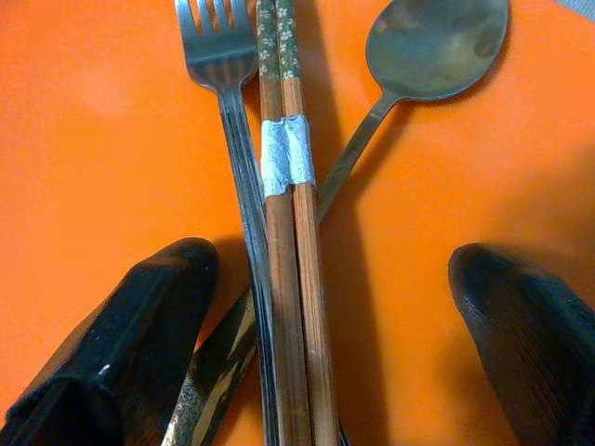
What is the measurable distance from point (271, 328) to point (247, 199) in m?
0.034

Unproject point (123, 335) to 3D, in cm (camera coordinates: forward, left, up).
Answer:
(6.1, 2.9, -1.8)

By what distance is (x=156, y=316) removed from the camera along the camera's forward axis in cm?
6.7

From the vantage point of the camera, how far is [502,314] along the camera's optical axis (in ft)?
0.256

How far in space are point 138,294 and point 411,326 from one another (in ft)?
0.225

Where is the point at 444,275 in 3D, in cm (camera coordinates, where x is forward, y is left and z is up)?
(10.3, -3.9, -1.5)

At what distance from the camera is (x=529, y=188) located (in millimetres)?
107

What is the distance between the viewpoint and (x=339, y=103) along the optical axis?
116 millimetres

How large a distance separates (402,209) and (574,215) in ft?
0.153

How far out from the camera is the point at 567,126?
110 millimetres

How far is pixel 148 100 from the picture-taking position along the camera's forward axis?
0.404ft

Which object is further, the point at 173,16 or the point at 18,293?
the point at 173,16

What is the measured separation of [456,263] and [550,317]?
0.030 m

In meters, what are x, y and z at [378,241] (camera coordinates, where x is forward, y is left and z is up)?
(0.105, -0.022, -0.005)

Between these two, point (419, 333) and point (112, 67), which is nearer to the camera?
point (419, 333)

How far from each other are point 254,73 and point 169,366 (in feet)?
0.272

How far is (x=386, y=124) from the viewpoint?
11.4 cm

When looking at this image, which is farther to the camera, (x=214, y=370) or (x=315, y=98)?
(x=315, y=98)

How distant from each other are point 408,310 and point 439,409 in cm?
2.5

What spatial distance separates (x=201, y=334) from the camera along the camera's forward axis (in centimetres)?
9.7

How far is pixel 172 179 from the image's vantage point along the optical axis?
0.115 m
